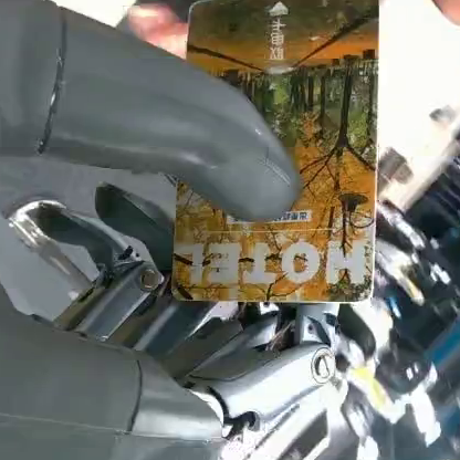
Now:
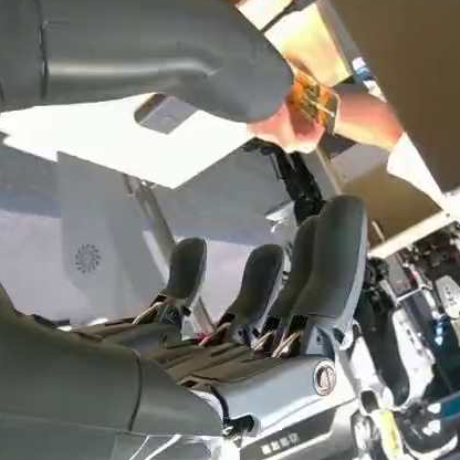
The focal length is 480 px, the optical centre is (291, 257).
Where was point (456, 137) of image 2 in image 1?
out of view
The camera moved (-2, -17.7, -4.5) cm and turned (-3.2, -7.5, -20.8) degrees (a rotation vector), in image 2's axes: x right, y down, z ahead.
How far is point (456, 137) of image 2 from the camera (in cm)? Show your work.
Same point in image 1: out of view, so can't triangulate
Estimated depth ≈ 28.1 cm
